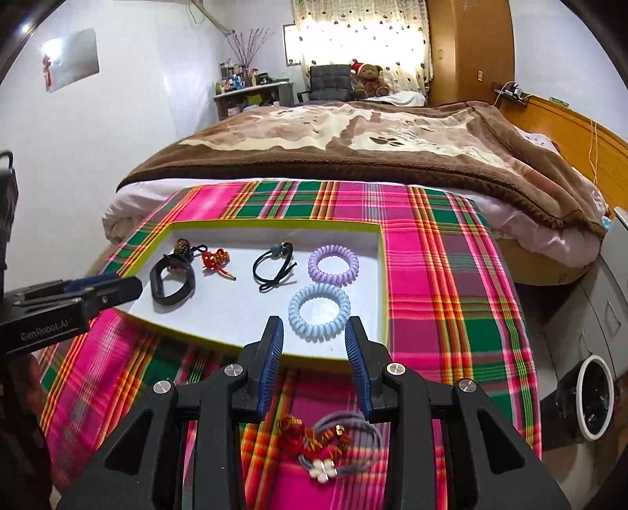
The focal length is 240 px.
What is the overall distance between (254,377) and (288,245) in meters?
0.19

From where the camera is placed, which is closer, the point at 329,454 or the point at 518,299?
the point at 329,454

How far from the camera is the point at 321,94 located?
196.9 cm

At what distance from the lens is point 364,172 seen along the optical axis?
48.1cm

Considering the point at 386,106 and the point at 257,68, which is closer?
the point at 386,106

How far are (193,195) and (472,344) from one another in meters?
0.49

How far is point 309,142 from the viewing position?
74.3 cm

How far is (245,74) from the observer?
195.9 cm

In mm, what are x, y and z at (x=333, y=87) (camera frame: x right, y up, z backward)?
(213, 1736, -1911)

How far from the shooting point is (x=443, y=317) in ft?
0.63

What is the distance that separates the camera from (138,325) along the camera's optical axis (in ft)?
0.66

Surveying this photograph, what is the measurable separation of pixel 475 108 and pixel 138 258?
73.60 inches

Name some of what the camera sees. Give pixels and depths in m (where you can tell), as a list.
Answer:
- purple coil tie (334, 265)
- black hair tie (273, 267)
- white bin (595, 396)
- black band (173, 281)
- blue coil tie (319, 312)
- red knot charm (214, 259): 0.254 m

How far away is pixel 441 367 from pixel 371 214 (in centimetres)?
21.8

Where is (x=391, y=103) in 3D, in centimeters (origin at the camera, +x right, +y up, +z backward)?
(73.0, 147.6, -178.2)

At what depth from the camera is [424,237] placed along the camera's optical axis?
0.27m

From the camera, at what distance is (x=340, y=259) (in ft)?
0.84

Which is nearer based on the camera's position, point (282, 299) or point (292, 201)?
point (282, 299)
